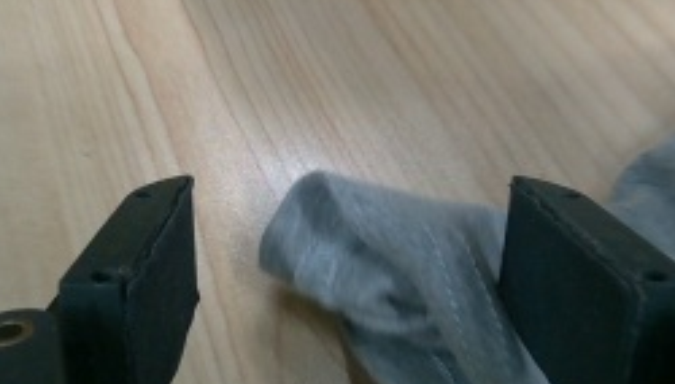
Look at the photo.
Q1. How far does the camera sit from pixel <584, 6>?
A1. approx. 7.1 inches

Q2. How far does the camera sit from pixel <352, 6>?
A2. approx. 6.8 inches

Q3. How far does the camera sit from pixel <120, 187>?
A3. approx. 5.5 inches

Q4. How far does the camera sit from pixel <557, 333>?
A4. approx. 3.4 inches

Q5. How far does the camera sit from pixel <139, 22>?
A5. approx. 6.5 inches

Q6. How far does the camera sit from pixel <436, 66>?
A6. approx. 6.5 inches

